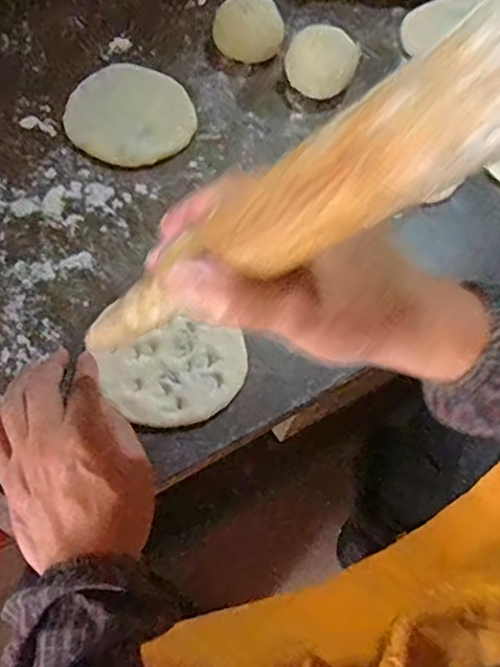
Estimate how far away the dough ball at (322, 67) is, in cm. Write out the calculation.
Endpoints: (283, 62), (359, 62)
True size ≈ 6.7 cm
Apparent size = 359 - 283 = 76 px
Focal length ≈ 610 px
Depth = focal length × true size / apparent size = 610 × 6.7 / 76 = 53.8 cm
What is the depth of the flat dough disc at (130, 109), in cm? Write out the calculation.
Endpoints: (62, 118), (197, 118)
True size ≈ 11.6 cm
Apparent size = 197 - 62 = 135 px
Depth = focal length × true size / apparent size = 610 × 11.6 / 135 = 52.4 cm
